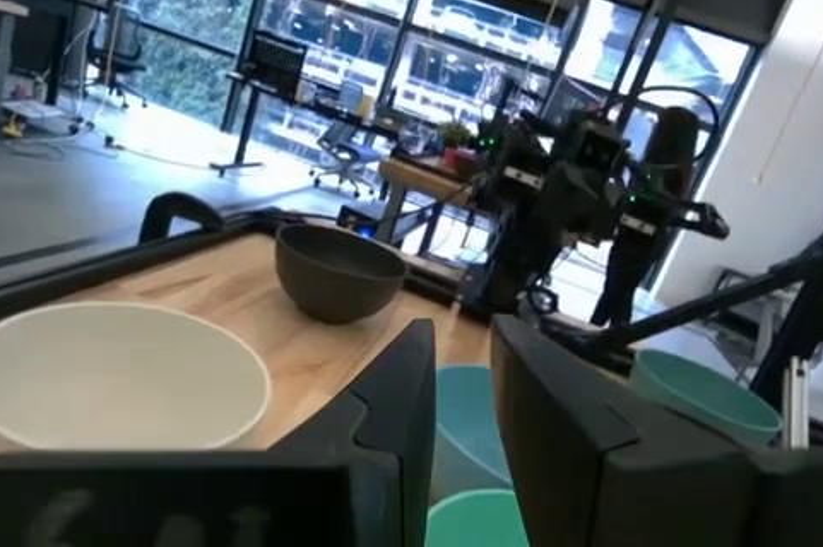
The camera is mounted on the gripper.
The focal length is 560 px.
Work out how far the gripper fingertips are from the teal green bowl located at [474, 518]. Use centimeters. Answer in a sentence.

Distance from the claw tips to the teal green bowl located at [474, 518] is estimated at 20.9 cm.

Work out how far the gripper fingertips are from the white bowl located at [113, 376]. Use centimeters. Answer in a sentence.

Distance from the claw tips to the white bowl located at [113, 376] is estimated at 33.2 cm.

